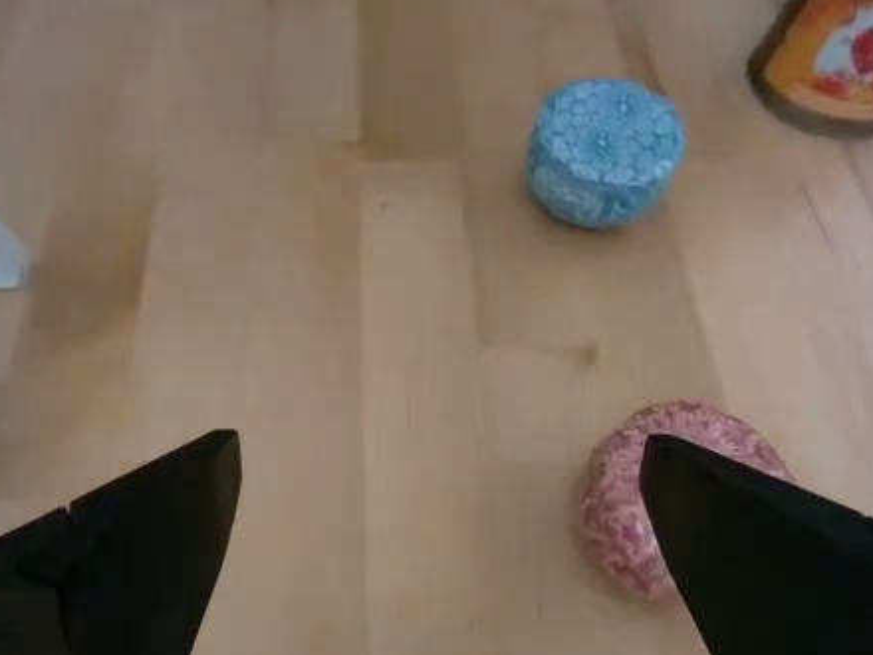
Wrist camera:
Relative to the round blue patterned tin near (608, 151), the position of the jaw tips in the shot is lower.
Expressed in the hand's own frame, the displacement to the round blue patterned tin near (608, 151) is 8 centimeters to the right, 4 centimeters up and 18 centimeters forward.
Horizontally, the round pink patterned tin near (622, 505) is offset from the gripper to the right.
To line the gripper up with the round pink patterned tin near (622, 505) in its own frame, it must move 6 centimeters down.
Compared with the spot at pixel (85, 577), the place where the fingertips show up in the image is higher.
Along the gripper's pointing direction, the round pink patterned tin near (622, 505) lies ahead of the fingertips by 7 centimeters.
